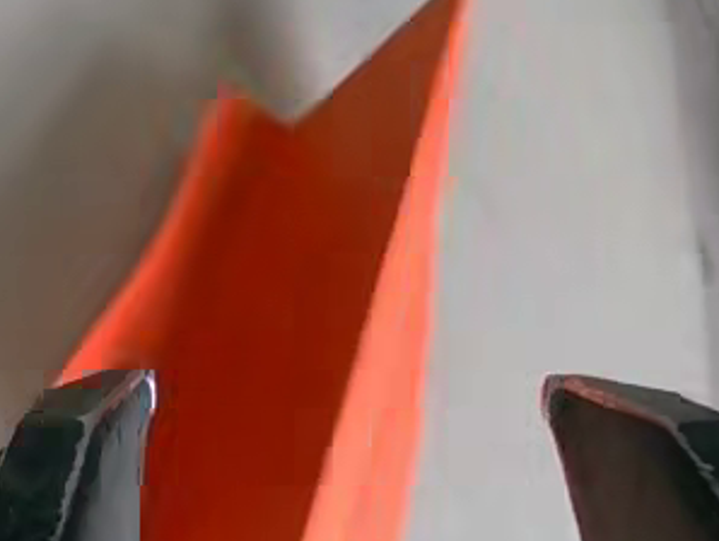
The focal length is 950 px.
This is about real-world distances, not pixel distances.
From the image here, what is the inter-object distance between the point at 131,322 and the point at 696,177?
0.359m

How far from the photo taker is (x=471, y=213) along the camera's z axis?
0.853 ft

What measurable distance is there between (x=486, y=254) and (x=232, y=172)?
105 millimetres

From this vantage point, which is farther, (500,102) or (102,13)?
(500,102)

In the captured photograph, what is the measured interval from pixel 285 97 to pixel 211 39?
0.074 ft

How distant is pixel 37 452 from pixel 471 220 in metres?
0.192

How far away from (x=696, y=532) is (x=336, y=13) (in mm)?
178

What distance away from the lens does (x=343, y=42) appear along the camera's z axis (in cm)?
22.8

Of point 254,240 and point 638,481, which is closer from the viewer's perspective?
point 638,481

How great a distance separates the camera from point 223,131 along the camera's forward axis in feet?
0.578

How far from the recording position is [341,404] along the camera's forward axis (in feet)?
0.402

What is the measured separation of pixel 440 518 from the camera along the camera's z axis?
0.689ft

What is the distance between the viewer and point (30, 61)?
0.146 metres

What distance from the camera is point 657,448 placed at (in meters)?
0.081

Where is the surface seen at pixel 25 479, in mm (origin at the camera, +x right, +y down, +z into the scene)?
(-27, 17, 74)

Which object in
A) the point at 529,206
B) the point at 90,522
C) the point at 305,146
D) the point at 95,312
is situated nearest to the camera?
the point at 90,522

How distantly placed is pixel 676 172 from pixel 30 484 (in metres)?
0.390

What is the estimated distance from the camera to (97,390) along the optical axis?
0.103 metres

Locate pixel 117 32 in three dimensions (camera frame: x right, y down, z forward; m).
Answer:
(-0.043, -0.042, 0.164)

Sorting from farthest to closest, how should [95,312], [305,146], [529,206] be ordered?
[529,206]
[305,146]
[95,312]

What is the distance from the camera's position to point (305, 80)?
210 millimetres

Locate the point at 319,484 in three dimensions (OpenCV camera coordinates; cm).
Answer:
(-0.5, 2.6, 11.6)
